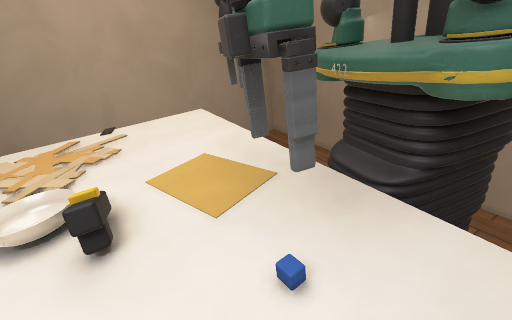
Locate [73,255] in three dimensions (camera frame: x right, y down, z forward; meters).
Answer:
(-0.380, 0.199, 0.525)

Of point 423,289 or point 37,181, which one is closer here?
point 423,289

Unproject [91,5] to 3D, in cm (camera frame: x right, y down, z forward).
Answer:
(-138.8, -130.3, 212.9)

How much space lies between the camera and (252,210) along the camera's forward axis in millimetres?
587

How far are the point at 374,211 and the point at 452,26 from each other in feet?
1.213

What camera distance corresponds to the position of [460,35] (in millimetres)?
413

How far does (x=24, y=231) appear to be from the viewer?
53.2cm

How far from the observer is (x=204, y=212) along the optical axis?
600mm

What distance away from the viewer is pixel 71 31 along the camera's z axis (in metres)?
2.118

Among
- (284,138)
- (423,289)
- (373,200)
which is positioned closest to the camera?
(423,289)

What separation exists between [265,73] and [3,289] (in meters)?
3.010

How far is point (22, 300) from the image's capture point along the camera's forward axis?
437 mm

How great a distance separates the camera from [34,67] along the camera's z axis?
2.076 meters

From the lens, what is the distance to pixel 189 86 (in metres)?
2.721

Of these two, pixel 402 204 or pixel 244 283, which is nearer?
pixel 244 283

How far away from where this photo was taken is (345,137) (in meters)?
0.783

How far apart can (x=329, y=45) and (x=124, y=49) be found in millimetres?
2257

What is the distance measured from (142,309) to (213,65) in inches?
107.03

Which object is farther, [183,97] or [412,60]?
[183,97]

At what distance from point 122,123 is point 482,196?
2.714 metres

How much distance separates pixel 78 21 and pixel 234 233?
8.284 feet

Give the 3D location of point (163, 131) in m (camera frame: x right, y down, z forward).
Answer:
(-0.476, -0.147, 1.299)

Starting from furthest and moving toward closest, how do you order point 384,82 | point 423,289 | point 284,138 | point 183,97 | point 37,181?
point 284,138 → point 183,97 → point 37,181 → point 384,82 → point 423,289
